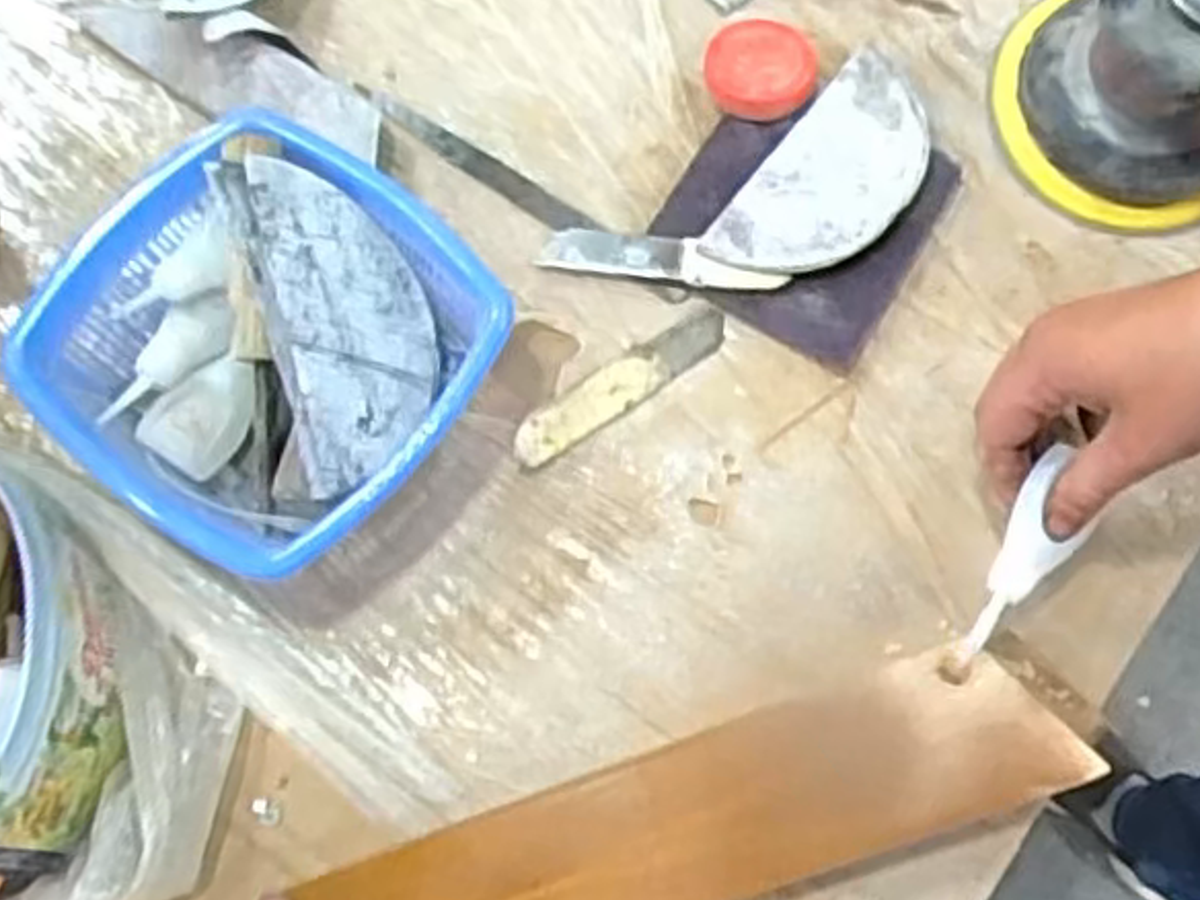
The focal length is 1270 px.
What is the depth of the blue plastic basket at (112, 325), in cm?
48.2
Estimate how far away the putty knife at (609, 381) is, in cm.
51.4
